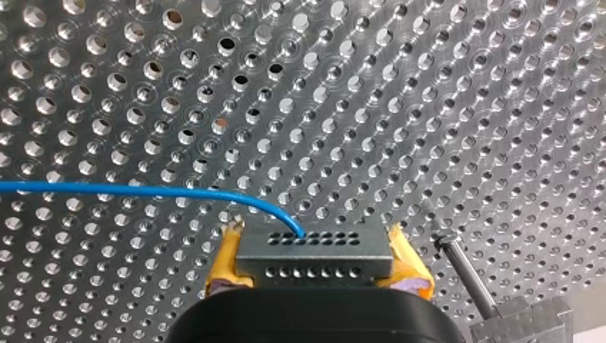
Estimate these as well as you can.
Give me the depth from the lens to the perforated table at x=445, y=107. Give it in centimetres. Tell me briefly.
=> Looks like 25.5cm.
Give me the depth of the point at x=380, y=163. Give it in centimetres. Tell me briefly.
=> Looks like 27.0cm.
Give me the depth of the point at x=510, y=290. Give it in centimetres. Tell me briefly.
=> Looks like 35.0cm.
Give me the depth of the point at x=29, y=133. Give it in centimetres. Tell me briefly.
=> Looks like 23.4cm.
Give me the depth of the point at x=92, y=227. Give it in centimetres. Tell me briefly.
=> Looks like 27.4cm.
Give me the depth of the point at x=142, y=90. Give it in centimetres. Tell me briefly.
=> Looks like 22.9cm.
